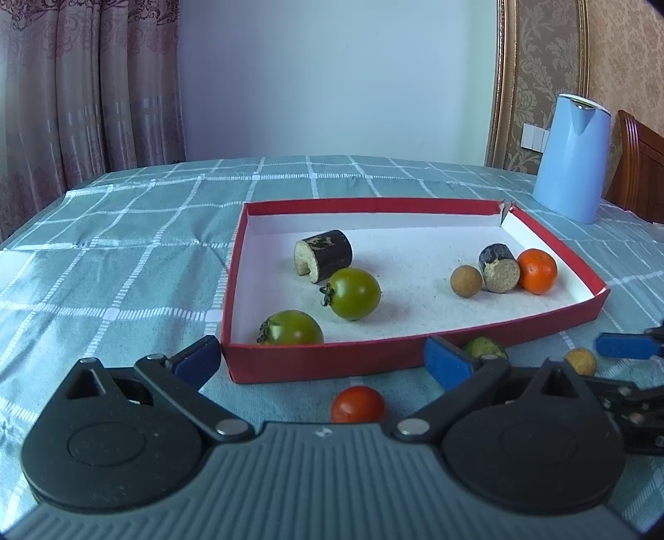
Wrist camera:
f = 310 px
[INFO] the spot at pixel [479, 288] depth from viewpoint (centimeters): 22.8
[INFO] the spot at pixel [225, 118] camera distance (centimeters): 111.2
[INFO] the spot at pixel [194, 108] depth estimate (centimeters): 110.1
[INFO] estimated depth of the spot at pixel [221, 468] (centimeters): 4.6
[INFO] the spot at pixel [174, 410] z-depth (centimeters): 6.6
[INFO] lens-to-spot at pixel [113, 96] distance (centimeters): 70.5
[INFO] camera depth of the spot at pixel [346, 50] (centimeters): 92.2
